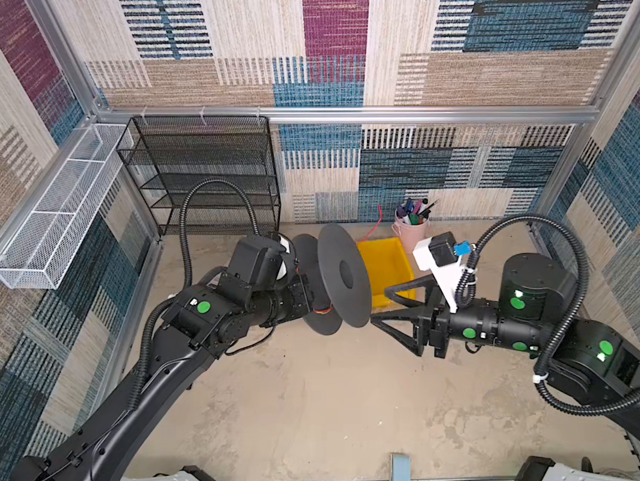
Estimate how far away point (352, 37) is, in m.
0.856
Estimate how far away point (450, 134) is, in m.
1.056
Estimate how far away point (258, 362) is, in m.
0.945
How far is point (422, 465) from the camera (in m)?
0.804
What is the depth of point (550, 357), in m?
0.422
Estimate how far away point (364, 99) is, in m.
0.970
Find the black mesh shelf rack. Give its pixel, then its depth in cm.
(202, 170), 112.2 cm
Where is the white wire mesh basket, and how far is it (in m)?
(40, 254), 0.715 m
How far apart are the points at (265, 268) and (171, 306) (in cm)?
12.3
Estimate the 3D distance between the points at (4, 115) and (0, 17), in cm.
17.3
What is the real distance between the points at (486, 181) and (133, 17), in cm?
97.4
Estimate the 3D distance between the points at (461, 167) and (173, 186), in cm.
82.9
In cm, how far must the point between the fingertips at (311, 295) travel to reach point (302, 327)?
6.2
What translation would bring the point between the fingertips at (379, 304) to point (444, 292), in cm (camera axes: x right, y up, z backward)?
7.1, 2.2, 7.4
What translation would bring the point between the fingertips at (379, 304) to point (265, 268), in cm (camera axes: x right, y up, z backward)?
-15.3, 5.1, 3.8
